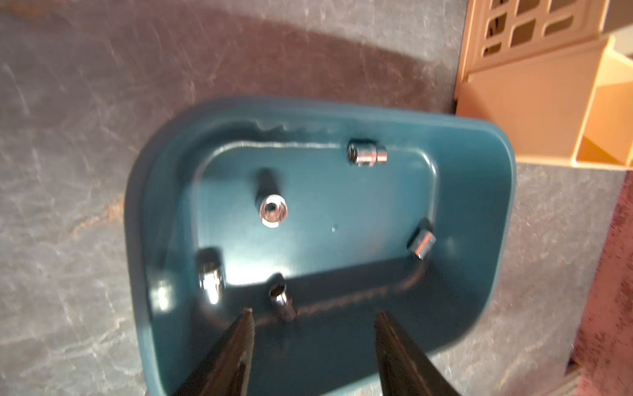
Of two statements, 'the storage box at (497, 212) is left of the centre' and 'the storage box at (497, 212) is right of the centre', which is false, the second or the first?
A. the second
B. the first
B.

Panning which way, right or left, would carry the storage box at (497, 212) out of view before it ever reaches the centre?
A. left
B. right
A.

